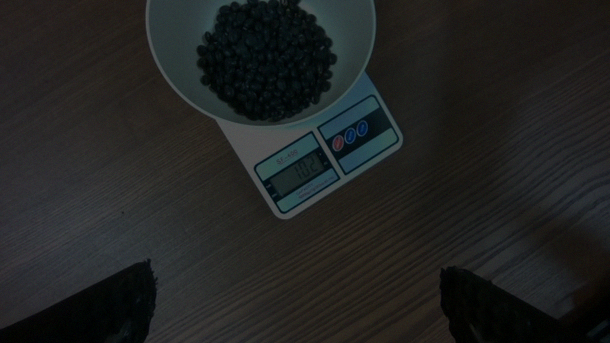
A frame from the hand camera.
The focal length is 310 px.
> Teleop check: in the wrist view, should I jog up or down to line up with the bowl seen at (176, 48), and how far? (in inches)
2.1 inches up
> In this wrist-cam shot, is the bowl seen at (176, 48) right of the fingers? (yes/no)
no
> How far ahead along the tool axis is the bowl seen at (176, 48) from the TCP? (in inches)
7.8 inches
